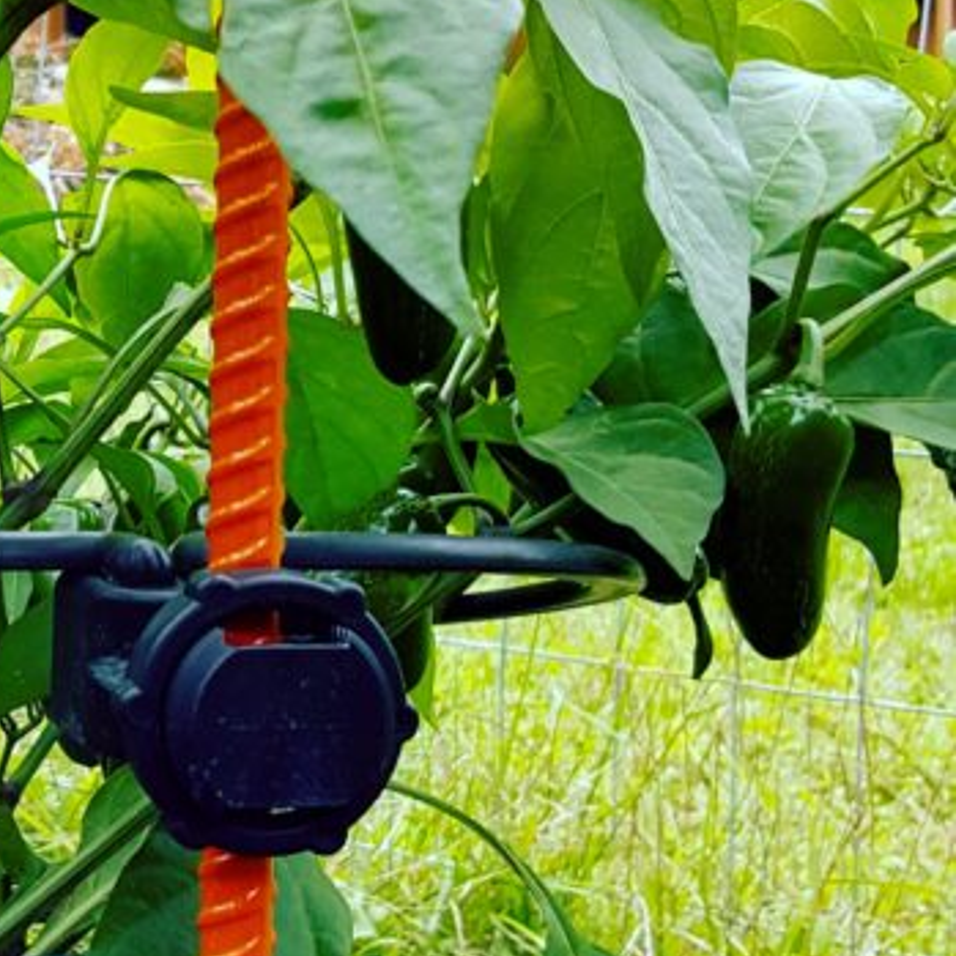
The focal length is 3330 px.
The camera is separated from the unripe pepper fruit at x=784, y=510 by 73.9 centimetres.
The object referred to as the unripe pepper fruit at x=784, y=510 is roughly 7.5 centimetres long.
